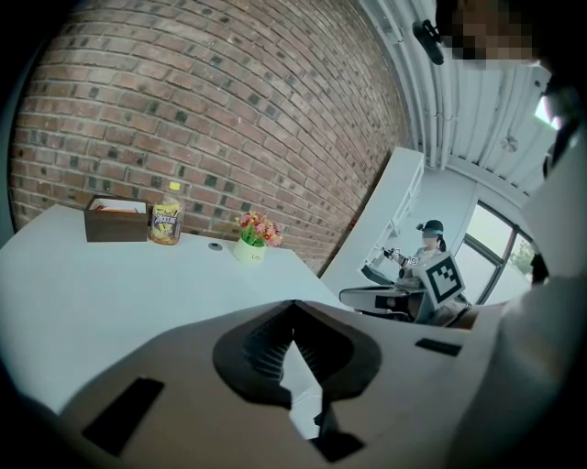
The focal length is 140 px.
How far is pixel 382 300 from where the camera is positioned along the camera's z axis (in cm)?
17.0

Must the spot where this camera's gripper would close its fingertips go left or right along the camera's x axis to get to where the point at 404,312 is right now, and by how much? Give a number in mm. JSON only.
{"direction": "right", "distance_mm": 150}

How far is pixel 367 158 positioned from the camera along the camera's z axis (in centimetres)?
93.8

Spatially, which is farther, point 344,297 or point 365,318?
point 344,297

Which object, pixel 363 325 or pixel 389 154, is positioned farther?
pixel 389 154

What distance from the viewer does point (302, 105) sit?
0.495 m

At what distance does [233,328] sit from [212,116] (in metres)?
0.601

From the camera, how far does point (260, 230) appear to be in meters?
0.472

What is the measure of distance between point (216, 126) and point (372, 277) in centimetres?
139.6

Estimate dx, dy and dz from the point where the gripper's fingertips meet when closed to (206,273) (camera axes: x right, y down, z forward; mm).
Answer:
(-277, 69, 266)

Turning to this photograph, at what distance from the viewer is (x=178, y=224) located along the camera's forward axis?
0.369 metres

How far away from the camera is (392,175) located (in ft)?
3.360

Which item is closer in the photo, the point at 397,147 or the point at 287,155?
the point at 287,155

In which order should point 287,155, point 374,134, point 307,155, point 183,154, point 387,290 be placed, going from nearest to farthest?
point 387,290, point 183,154, point 287,155, point 307,155, point 374,134

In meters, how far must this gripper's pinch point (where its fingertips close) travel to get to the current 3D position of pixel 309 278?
0.576

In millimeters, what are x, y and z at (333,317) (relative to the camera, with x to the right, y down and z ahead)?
(24, 51, 76)

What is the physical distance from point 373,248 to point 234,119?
126.1 cm

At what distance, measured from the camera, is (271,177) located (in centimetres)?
61.0

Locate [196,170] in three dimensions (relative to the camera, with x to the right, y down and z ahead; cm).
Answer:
(-36.0, -23.3, 42.4)

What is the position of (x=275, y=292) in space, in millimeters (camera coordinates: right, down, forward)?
(-64, 205, 457)

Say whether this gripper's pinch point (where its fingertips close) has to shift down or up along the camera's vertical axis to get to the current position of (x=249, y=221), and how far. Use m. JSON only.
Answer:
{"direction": "up", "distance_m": 0.099}

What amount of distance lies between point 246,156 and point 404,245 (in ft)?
6.573

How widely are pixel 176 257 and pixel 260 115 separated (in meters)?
0.599

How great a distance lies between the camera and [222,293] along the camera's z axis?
34.4 cm

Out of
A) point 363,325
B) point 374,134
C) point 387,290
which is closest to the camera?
point 363,325

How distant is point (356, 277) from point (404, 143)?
1664 millimetres

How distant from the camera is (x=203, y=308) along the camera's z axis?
27.3 centimetres
